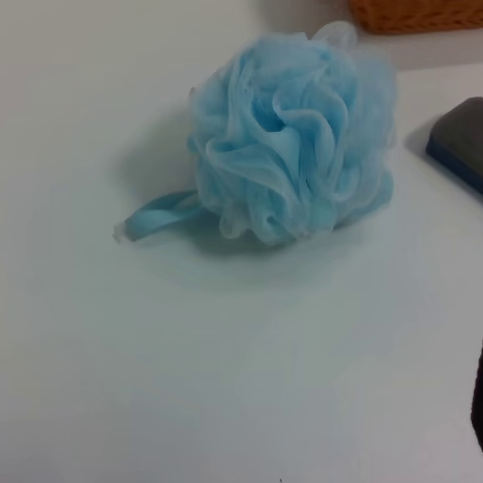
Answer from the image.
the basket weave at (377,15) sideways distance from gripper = Right 14.1 centimeters.
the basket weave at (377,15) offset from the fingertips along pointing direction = 42.5 centimeters.
